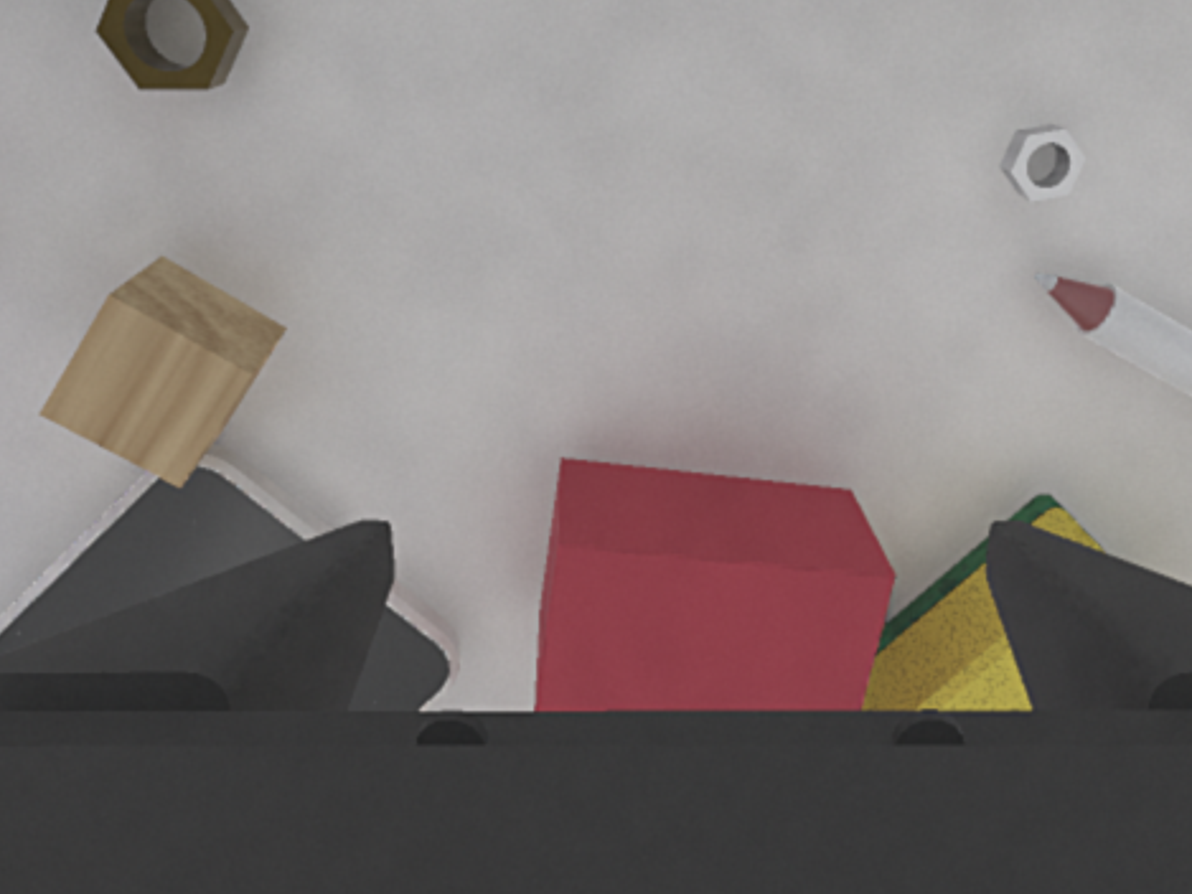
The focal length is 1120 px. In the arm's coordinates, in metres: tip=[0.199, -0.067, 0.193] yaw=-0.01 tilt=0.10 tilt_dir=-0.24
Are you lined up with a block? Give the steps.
Block: at (707, 593)
Where the gripper would land: (643, 307)
Offset right in the image ≈ 0.009 m
Offset up in the image ≈ -0.043 m
Image right, in the arm's axes = (cos(yaw), sin(yaw)) = (cos(-0.01), sin(-0.01)) = (1.000, -0.010)
Image up, in the arm's axes = (-sin(yaw), cos(yaw)) = (0.010, 1.000)
Move = offset right × image right + offset up × image up = 0.009 × (1.000, -0.010) + (-0.043) × (0.010, 1.000) = (0.009, -0.043) m
Target = tip + move = (0.199, -0.067) + (0.009, -0.043) = (0.208, -0.110) m
Distance to move = √(0.009² + (-0.043)²) = 0.044 m
Lined up (within 0.02 m)? 0.044 ≥ 0.02, so no
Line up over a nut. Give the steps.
Nut: at (1061, 171)
Where the gripper would land: (643, 307)
Offset right in the image ≈ 0.082 m
Offset up in the image ≈ 0.027 m
Image right, in the arm's axes = (cos(yaw), sin(yaw)) = (cos(-0.01), sin(-0.01)) = (1.000, -0.010)
Image up, in the arm's axes = (-sin(yaw), cos(yaw)) = (0.010, 1.000)
Move = offset right × image right + offset up × image up = 0.082 × (1.000, -0.010) + 0.027 × (0.010, 1.000) = (0.082, 0.026) m
Target = tip + move = (0.199, -0.067) + (0.082, 0.026) = (0.281, -0.041) m
Distance to move = √(0.082² + 0.026²) = 0.086 m
Lined up already (within 0.02 m)? 0.086 ≥ 0.02, so no
